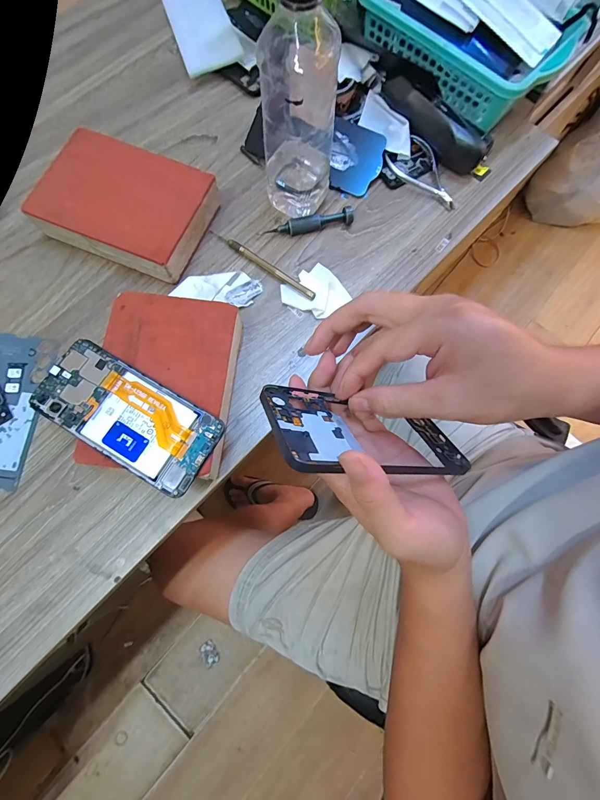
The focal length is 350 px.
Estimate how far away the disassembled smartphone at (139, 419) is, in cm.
29.6
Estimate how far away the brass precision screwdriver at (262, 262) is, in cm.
38.0
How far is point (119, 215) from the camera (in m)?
0.35
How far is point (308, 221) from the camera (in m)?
0.38
